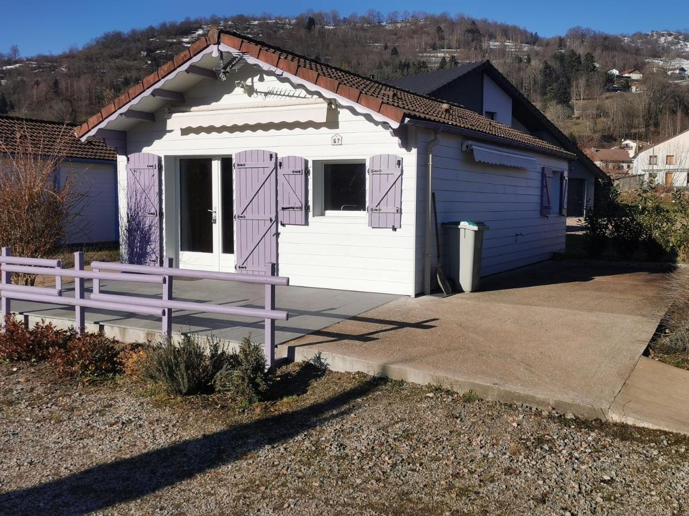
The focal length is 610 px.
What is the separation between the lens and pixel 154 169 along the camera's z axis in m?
10.9

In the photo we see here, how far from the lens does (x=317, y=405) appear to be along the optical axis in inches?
203

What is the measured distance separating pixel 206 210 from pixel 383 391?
6610 mm

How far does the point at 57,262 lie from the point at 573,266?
10790 millimetres

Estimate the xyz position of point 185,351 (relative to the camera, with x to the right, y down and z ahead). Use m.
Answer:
(-1.44, 0.85, 5.55)

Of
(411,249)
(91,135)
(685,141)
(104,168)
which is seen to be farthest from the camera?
(685,141)

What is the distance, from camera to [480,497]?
362cm

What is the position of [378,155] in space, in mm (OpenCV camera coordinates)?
(491, -1498, 8945)

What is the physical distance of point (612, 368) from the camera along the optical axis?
5578 millimetres

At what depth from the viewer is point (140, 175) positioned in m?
11.1

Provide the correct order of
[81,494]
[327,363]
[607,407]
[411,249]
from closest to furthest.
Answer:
[81,494] < [607,407] < [327,363] < [411,249]

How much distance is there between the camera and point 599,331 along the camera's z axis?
23.2 feet

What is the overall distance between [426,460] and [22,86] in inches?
3422

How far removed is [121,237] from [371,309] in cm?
580

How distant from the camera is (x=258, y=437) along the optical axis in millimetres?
4590

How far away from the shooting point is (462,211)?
1030 cm

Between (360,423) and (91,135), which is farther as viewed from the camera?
(91,135)

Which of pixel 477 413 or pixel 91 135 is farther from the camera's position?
pixel 91 135

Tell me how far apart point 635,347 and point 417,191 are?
3.70m

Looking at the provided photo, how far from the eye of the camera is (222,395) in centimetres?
546

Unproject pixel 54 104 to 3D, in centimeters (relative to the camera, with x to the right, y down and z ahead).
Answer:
(-2616, -1387, 5528)

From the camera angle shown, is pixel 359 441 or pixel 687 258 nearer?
pixel 359 441

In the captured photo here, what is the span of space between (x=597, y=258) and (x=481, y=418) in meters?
11.4
